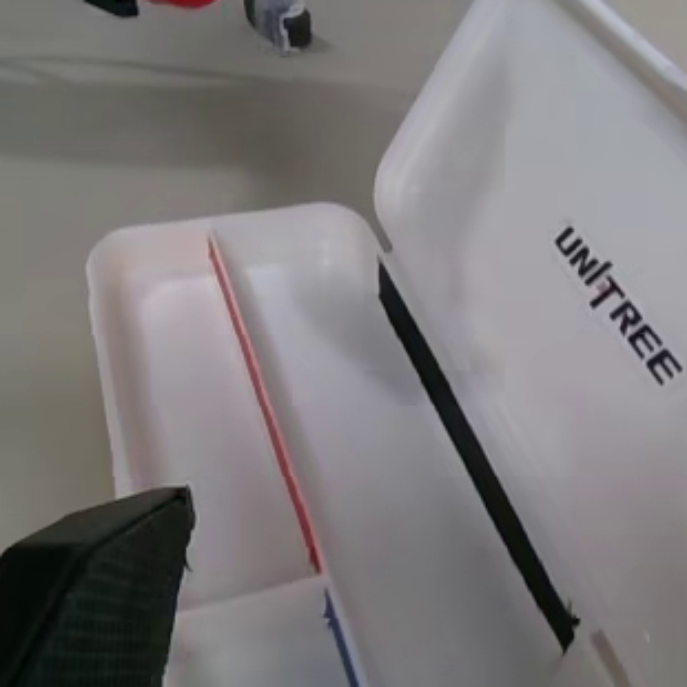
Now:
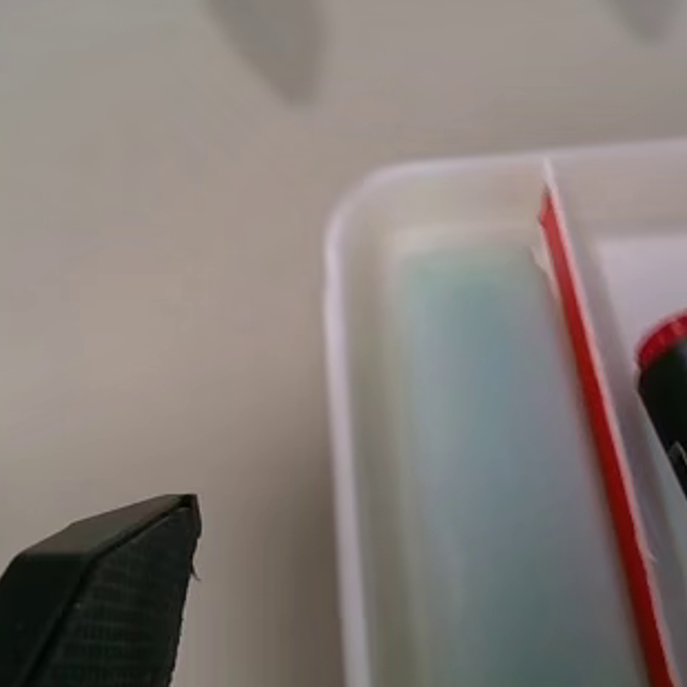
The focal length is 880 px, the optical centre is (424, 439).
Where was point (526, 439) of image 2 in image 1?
[205, 348]
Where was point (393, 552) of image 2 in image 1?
[139, 411]
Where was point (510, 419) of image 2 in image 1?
[196, 341]
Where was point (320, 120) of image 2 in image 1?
[77, 226]
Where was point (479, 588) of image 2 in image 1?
[184, 409]
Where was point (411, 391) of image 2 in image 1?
[143, 340]
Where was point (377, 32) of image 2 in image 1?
[109, 180]
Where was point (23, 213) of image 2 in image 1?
out of view
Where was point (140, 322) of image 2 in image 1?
out of view
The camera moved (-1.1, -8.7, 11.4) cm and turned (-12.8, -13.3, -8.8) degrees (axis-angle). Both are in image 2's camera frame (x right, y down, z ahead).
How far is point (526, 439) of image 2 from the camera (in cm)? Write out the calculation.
Same point in image 1: (205, 348)
Lens distortion: small
With the camera's turn undone = (205, 348) rotated by (12.8, 13.3, 8.8) degrees = (440, 129)
Disparity in y = 129 − 439 = -310 px
Pixels from centre = 129 − 439 = -310 px
Depth = (focal length × move down − pixels from centre × move ahead) ÷ disparity = (880 × (-8.7) − (-310) × 11.4) ÷ (-310) = (-7656 − (-3534)) ÷ (-310) = -4122 ÷ (-310) = 13.3 cm
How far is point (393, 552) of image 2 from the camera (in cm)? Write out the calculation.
Same point in image 1: (139, 411)
Lens distortion: small
With the camera's turn undone = (139, 411) rotated by (12.8, 13.3, 8.8) degrees = (369, 187)
Disparity in y = 187 − 552 = -365 px
Pixels from centre = 187 − 439 = -252 px
Depth = (focal length × move down − pixels from centre × move ahead) ÷ disparity = (880 × (-8.7) − (-252) × 11.4) ÷ (-365) = (-7656 − (-2872.8)) ÷ (-365) = -4783.2 ÷ (-365) = 13.1 cm
